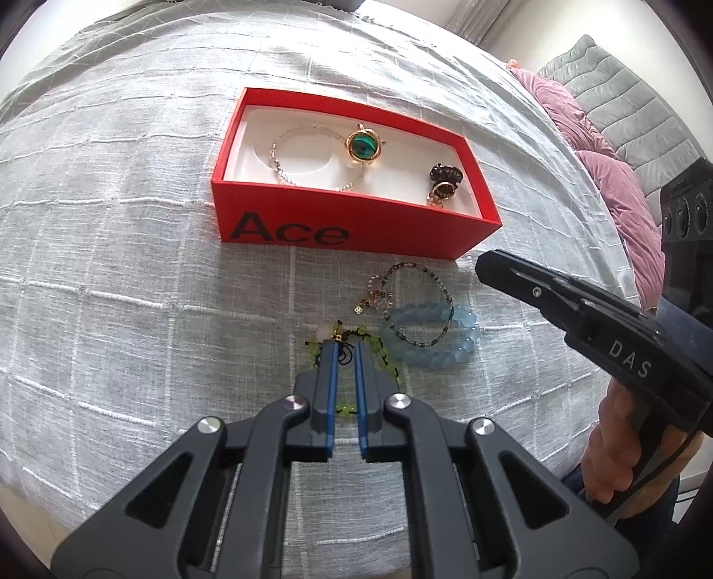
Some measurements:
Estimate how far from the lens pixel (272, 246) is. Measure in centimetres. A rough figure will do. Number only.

17

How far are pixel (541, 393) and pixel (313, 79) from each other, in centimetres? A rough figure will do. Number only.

42

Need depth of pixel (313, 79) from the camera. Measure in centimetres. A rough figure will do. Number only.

26

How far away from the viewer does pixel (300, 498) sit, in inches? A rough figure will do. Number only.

5

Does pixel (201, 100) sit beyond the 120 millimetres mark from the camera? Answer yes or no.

Yes

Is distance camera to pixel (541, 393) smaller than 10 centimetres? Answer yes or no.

No

